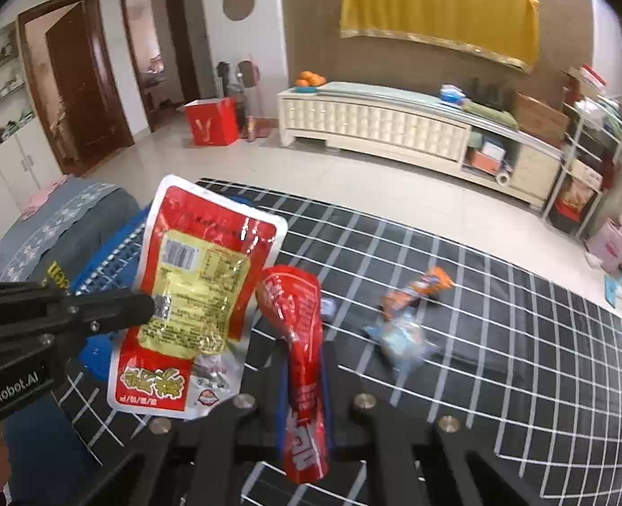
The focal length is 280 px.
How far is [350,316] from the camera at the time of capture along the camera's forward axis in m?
0.352

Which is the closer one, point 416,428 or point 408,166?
point 416,428

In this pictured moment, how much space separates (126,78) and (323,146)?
7.516 feet

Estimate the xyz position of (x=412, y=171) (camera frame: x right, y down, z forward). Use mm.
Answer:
(592, -483, 1484)

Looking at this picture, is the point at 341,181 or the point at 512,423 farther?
the point at 341,181

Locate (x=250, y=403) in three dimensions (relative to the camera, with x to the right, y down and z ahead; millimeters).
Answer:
(-18, 44, 71)

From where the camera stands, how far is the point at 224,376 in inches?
6.20

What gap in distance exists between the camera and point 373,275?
1.310 feet

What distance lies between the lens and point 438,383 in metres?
0.276

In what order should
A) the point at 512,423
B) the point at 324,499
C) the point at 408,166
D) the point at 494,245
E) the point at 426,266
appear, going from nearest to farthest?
the point at 324,499 → the point at 512,423 → the point at 426,266 → the point at 494,245 → the point at 408,166

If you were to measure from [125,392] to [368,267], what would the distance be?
1.170ft

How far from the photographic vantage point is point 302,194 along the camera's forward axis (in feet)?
4.405

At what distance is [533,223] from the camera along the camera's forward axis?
45.97 inches

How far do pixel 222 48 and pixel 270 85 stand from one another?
21.19 inches

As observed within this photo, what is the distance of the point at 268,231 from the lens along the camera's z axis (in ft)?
0.552

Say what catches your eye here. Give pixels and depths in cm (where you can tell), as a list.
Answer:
- narrow red snack packet (302, 354): 10.0 cm
- clear blue-striped packet (405, 339)
- orange packet (414, 289): 34.2 cm

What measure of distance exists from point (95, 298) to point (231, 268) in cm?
8.2

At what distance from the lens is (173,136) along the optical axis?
7.467 feet
